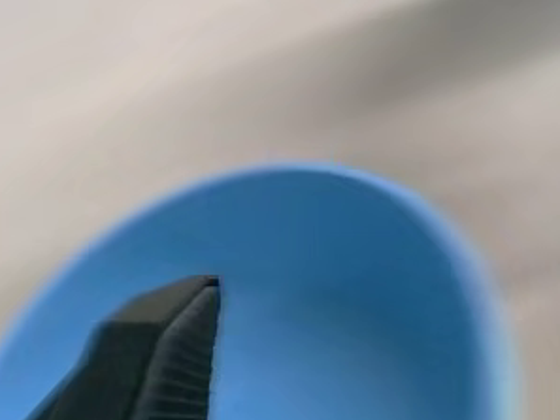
Operator: What's the z-distance of the surface at column 547, row 53 from the camera (centimeters)? No need to be exact.
Robot: 30 cm.
Operator: So how far is the surface at column 146, row 411 from the surface at column 547, row 53 (centimeters)? No need to be exact.
Robot: 27 cm.
Operator: I need the actual distance from the surface at column 27, row 351 to the surface at column 432, row 51, not the on-screen one. Give it in centimeters. No need to be exact.
Robot: 21 cm.
Operator: Under 5 cm from the camera, the surface at column 146, row 411?
Robot: No.
